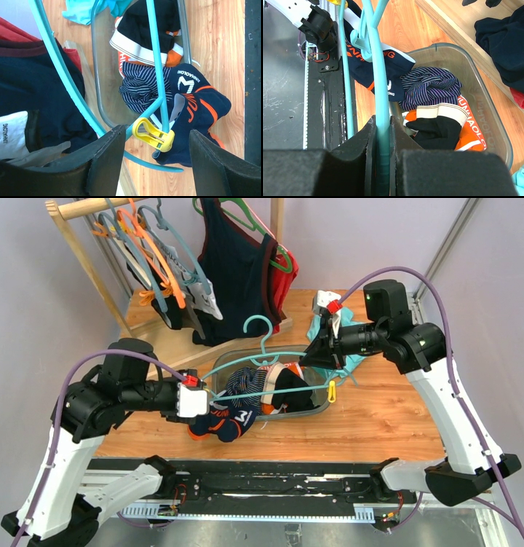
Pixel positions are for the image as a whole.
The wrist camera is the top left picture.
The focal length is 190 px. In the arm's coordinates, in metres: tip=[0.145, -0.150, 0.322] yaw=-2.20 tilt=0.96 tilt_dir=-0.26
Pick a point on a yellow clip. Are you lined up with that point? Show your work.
Yellow clip: pixel (152, 134)
Spot straight below the gripper: (166, 128)
Offset right in the image: about -0.008 m
Offset up in the image: about -0.004 m
Image right, in the arm's axes = (cos(yaw), sin(yaw)) = (cos(-2.20), sin(-2.20)) = (-0.589, -0.808)
Image up, in the arm's axes = (-sin(yaw), cos(yaw)) = (0.808, -0.589)
Move = offset right * image right + offset up * image up = -0.008 * (-0.589, -0.808) + (-0.004) * (0.808, -0.589) = (0.001, 0.009) m
New position = tip + move = (0.145, -0.150) + (0.001, 0.009) = (0.146, -0.141) m
Length of the move = sqrt(0.001^2 + 0.009^2) = 0.009 m
Lined up (within 0.02 m)? 0.009 < 0.02, so yes
